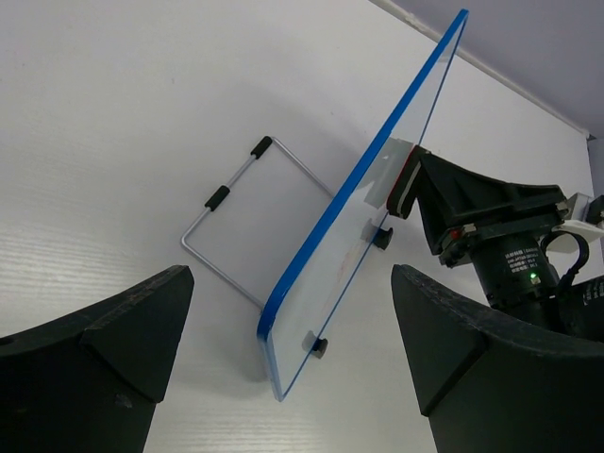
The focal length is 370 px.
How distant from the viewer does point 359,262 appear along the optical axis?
0.403 metres

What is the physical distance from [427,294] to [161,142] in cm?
30.1

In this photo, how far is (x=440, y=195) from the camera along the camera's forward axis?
329 mm

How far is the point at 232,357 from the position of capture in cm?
32.7

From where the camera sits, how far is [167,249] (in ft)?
1.049

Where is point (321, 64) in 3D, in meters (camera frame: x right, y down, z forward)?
(0.021, -0.206, 0.454)

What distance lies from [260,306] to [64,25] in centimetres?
30.3

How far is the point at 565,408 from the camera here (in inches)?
2.19

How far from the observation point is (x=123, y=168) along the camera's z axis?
31.7 centimetres

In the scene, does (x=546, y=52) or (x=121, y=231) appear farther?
(x=546, y=52)

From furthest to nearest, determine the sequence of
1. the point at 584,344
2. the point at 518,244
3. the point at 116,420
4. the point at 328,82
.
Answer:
the point at 328,82
the point at 518,244
the point at 116,420
the point at 584,344

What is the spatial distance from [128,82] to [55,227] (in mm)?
147

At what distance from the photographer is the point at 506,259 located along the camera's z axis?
1.000 feet

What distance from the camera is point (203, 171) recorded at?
351 millimetres

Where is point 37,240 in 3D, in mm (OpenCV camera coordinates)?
(-202, 6, 276)

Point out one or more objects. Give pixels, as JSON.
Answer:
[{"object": "bent wire stand", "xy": [218, 197]}]

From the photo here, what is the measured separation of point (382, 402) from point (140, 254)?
0.288 metres

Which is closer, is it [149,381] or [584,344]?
[584,344]
